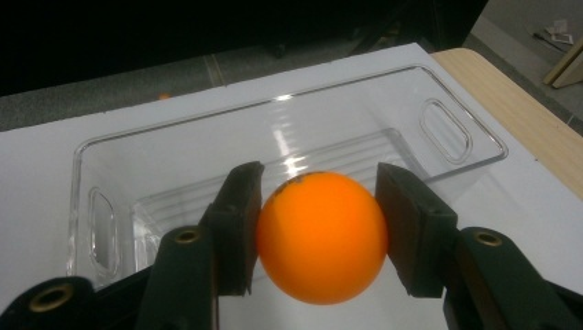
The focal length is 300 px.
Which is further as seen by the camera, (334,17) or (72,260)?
(334,17)

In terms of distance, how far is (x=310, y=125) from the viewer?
0.253 meters

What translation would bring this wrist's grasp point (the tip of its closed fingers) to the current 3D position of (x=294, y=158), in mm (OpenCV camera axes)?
(-5, -12, 158)

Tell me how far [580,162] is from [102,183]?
1.412 feet

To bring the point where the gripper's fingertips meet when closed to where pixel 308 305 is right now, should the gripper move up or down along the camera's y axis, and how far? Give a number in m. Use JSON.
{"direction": "down", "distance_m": 0.089}

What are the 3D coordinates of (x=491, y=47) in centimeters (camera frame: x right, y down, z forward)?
(106.3, -62.2, 157.1)

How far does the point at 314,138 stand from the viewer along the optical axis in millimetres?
273

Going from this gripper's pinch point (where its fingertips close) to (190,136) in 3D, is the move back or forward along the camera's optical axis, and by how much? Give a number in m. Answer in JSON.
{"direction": "forward", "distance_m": 0.100}

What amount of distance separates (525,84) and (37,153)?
5.867ft

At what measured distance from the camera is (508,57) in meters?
1.520

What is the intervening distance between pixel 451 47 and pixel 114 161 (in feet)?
4.554

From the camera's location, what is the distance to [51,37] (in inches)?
40.78

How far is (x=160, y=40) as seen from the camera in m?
1.183

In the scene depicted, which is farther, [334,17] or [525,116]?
[334,17]

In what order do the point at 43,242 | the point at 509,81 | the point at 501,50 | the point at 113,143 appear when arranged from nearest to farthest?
the point at 113,143, the point at 43,242, the point at 509,81, the point at 501,50

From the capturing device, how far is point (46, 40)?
1.038 metres

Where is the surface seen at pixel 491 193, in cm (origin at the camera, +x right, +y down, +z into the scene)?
(17.2, 2.4, 25.4)

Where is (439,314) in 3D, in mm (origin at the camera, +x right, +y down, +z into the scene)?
(100, 101, 200)

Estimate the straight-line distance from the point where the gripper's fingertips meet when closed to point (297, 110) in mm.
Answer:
128

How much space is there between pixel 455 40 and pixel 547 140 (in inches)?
43.05

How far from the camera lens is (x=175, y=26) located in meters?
1.159

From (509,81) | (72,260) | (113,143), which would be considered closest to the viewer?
(72,260)

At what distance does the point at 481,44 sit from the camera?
158.2 cm

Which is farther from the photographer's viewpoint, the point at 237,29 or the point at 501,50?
the point at 501,50

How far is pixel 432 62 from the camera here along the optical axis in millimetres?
362

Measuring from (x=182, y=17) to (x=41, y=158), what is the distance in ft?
3.491

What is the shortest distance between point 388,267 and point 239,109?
0.511ft
